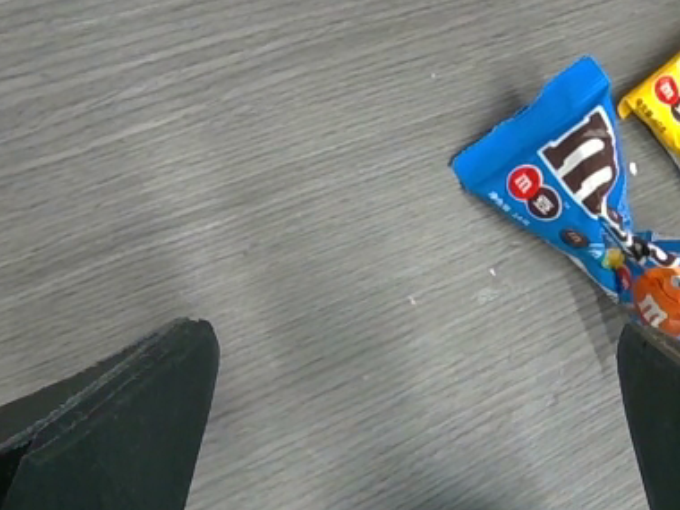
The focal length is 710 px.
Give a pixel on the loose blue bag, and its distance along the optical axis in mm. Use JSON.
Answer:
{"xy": [618, 221], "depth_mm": 248}

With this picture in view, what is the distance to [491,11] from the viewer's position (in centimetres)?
27.3

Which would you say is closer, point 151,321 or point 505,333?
point 151,321

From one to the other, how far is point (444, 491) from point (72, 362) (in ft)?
0.443

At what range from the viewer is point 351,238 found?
0.253 metres

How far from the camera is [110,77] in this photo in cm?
23.7

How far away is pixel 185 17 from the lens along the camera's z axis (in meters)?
0.244

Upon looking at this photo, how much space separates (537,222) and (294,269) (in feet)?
0.293

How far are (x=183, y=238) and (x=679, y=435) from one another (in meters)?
0.171

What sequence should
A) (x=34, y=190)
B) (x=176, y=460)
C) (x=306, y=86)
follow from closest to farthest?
(x=176, y=460)
(x=34, y=190)
(x=306, y=86)

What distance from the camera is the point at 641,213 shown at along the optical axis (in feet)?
0.935

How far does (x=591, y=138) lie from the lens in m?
0.238

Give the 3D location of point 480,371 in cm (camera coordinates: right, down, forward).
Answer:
(5.4, 4.4, 26.3)

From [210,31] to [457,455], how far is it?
0.175 metres

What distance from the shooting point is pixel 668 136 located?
272 mm

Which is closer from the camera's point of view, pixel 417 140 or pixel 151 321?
pixel 151 321

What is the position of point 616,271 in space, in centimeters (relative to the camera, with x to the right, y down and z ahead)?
(10.4, 0.6, 25.4)

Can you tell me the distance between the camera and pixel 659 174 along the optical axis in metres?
0.289
